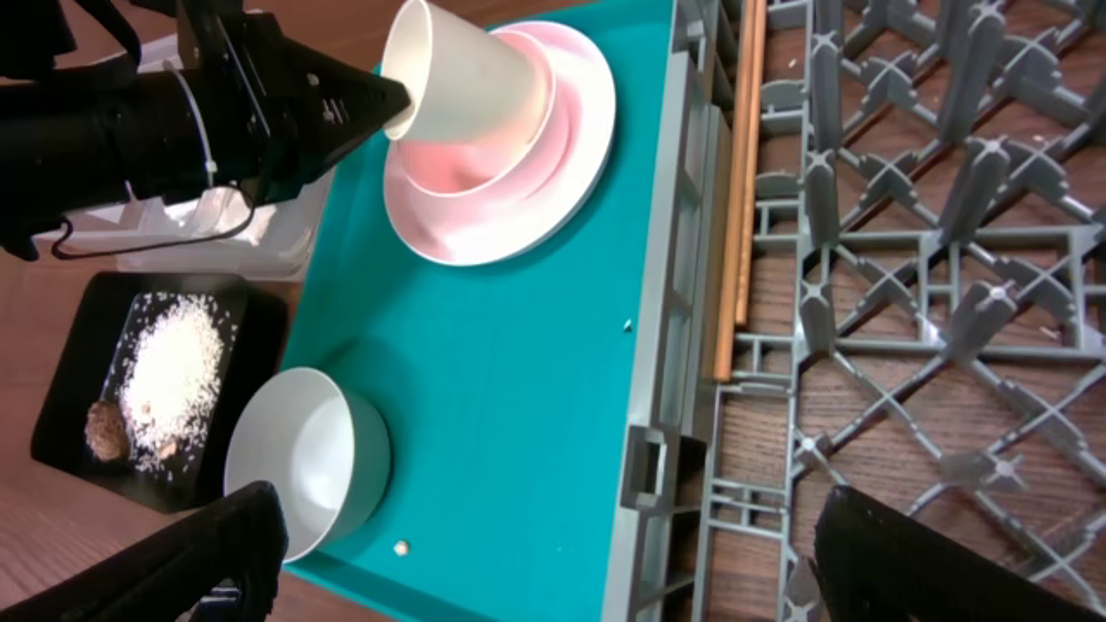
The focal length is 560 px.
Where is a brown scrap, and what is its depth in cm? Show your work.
Location: (106, 431)
Edge pixels: (107, 401), (107, 462)
Apparent size = 462 - 401 = 61 px
True size ≈ 6.1 cm
Distance from the camera = focal length * true size / apparent size = 560 * 6.1 / 61 = 56.0 cm
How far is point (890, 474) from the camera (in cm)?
24.9
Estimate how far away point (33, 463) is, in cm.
61.8
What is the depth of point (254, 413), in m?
0.395
